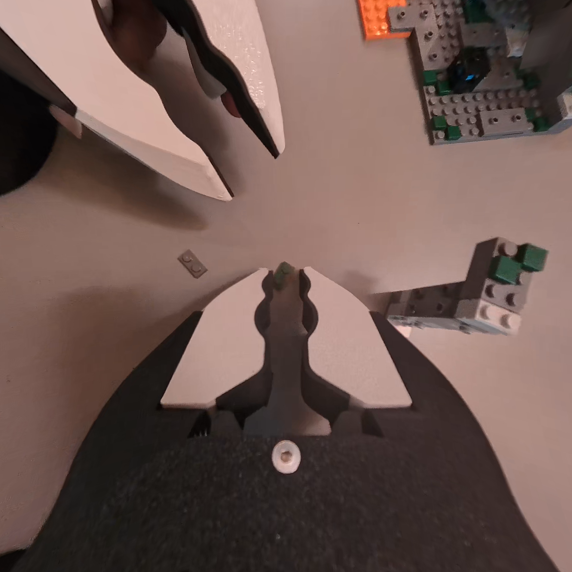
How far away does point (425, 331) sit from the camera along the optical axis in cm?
15.1

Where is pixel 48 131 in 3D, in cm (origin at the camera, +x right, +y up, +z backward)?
(-14.0, 9.1, -14.3)

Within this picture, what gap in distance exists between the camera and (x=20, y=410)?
0.431ft

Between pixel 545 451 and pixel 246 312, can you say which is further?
pixel 545 451

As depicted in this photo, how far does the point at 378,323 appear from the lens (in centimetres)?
8.9

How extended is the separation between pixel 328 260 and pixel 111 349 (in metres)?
0.137

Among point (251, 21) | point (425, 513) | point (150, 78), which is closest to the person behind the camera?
point (425, 513)

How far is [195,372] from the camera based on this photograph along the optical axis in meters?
0.071

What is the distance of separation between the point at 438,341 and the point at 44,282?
0.236m

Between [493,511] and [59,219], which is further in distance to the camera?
[59,219]

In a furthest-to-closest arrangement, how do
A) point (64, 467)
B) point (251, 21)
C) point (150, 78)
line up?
point (150, 78) → point (64, 467) → point (251, 21)

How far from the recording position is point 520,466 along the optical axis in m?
0.147

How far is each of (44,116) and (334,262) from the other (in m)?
0.189

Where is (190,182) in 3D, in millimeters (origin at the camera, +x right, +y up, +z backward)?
(-40, 43, -101)

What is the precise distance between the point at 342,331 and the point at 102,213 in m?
0.154

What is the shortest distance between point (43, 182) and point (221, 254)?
0.370ft

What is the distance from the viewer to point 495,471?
0.050 m

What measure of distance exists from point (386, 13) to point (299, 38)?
0.205ft

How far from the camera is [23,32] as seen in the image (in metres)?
0.069

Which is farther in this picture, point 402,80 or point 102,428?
point 402,80

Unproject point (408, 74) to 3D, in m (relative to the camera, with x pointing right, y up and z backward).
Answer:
(0.085, 0.146, -0.167)

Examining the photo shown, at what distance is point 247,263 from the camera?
0.148 meters

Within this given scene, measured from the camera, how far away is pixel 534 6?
162 millimetres
